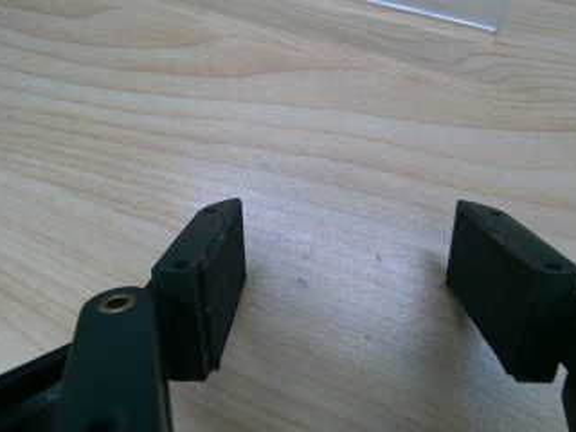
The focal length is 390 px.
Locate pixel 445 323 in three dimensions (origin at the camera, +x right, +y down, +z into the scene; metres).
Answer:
(0.041, 0.028, 0.098)

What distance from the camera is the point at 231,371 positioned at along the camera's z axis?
0.096 meters

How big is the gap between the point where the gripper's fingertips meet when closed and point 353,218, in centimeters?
0.7

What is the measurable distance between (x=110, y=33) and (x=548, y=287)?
17.3cm

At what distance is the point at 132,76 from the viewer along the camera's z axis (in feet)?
0.486

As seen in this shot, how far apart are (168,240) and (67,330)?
33 mm

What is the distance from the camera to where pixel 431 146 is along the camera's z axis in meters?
0.125

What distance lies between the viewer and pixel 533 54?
144 mm

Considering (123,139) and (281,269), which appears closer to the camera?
(281,269)

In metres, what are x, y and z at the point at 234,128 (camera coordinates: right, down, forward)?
(-0.017, -0.029, 0.133)

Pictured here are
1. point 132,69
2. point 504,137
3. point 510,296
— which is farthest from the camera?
point 132,69

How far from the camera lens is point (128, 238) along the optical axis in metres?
0.115

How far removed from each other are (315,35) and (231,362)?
4.93 inches

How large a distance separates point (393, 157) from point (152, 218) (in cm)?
7.6

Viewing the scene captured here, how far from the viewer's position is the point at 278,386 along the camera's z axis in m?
0.093

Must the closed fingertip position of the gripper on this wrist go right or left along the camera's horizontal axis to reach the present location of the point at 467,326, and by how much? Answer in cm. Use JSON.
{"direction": "right", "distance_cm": 2.9}

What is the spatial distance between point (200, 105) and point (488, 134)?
0.325ft

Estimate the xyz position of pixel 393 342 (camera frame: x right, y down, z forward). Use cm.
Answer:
(2.6, 3.2, 9.6)

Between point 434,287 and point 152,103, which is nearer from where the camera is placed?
point 434,287

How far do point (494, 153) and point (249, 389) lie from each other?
4.02 inches

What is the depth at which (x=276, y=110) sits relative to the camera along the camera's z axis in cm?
13.6

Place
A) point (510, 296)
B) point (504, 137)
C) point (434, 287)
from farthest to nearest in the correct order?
point (504, 137)
point (434, 287)
point (510, 296)

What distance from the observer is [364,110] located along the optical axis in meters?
0.134

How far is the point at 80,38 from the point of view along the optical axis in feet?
0.525

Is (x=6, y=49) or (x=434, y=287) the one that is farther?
(x=6, y=49)

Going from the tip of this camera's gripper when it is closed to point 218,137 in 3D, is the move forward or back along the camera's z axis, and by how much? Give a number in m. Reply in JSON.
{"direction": "forward", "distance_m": 0.020}

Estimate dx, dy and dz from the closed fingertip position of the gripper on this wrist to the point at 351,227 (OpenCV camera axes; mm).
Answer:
(2, -3, 1)
